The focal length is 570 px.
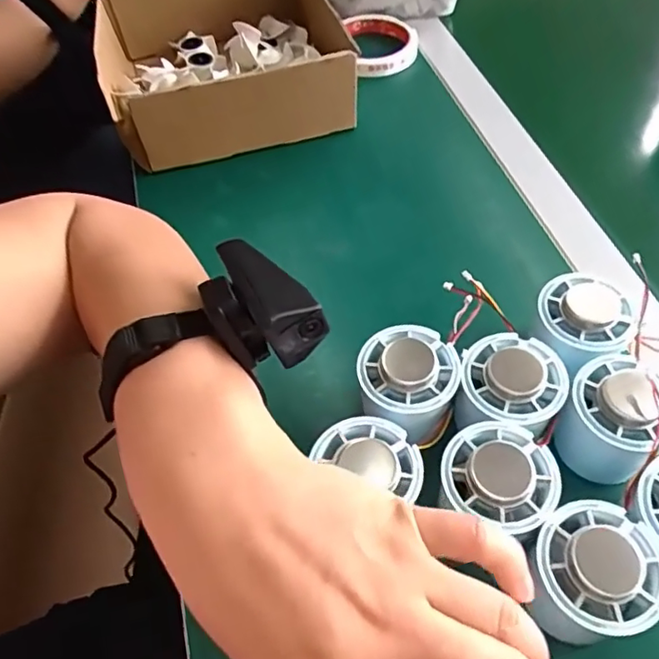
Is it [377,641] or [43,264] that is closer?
[377,641]

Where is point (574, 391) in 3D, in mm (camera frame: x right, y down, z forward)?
(128, 33, 290)

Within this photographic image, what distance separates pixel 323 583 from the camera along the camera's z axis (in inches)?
7.26

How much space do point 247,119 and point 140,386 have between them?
303mm

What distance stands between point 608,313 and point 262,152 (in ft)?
1.064

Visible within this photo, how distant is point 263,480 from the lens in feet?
0.662

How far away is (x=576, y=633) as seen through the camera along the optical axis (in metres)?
0.266

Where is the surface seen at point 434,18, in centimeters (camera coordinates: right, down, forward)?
(11.4, -33.3, 61.6)

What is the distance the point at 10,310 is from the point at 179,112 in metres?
0.221

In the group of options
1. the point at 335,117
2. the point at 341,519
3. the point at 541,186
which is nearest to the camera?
the point at 341,519

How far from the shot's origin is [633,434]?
27.6 cm

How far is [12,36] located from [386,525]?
2.273 ft

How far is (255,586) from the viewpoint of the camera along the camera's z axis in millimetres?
186

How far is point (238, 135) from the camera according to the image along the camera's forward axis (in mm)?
483

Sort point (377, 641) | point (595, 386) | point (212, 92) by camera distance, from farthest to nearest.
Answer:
point (212, 92) > point (595, 386) > point (377, 641)

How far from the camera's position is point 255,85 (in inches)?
17.46

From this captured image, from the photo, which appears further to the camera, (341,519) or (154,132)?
(154,132)

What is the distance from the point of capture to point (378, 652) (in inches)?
6.91

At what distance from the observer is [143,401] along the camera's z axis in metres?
0.232

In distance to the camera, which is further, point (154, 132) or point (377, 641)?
point (154, 132)

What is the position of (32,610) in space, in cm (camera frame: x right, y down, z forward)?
(-23.7, 22.7, 46.6)

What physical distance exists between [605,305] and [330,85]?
0.918 feet

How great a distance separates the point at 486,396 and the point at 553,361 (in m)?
0.044
